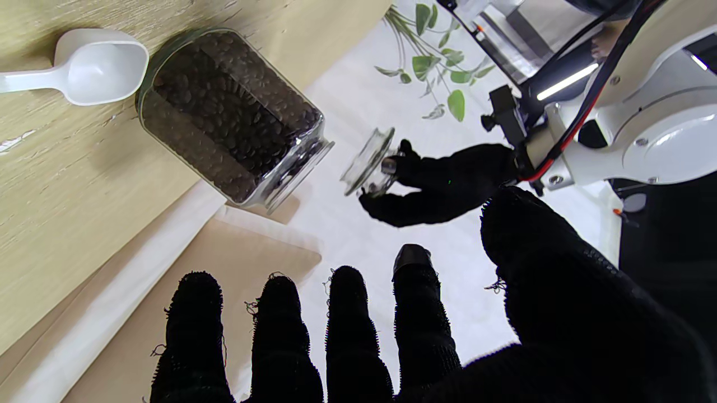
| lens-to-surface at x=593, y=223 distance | 42.4 inches |
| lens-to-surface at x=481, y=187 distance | 12.3 inches |
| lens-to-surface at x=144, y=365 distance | 17.9 inches |
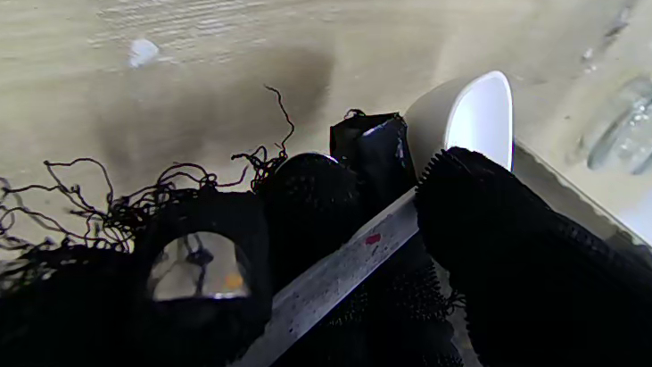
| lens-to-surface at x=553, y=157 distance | 15.8 inches |
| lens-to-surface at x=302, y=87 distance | 6.9 inches |
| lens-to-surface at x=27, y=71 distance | 4.5 inches |
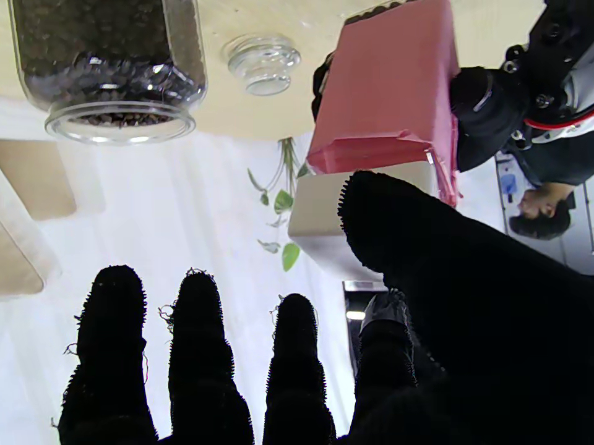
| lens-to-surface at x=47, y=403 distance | 16.4 inches |
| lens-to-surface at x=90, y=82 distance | 7.5 inches |
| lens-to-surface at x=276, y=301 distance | 36.7 inches |
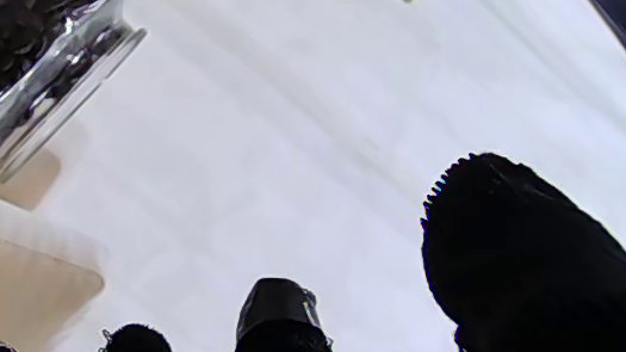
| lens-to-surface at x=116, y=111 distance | 25.8 inches |
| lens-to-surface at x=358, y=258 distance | 30.6 inches |
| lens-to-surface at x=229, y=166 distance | 28.2 inches |
